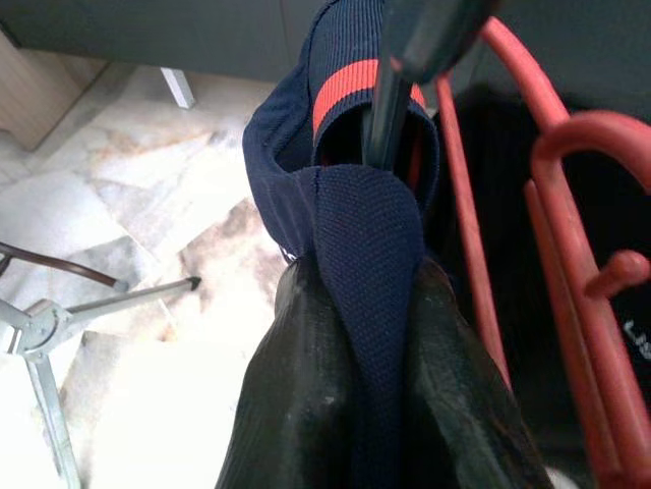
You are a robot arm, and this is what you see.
closest between the spot at (220, 369) and the spot at (225, 210)	The spot at (220, 369).
point-to-point distance the spot at (225, 210)–the spot at (50, 312)	46.5 cm.
Distance (the spot at (220, 369), the spot at (396, 131))	78.2 cm.
the spot at (596, 335) / the spot at (69, 231) distance	108.6 cm.
camera-to-spot at (50, 312) distance	53.8 cm.
camera range to the spot at (596, 335)	9.6 cm.
farther one between the spot at (595, 376) and the spot at (69, 231)	The spot at (69, 231).
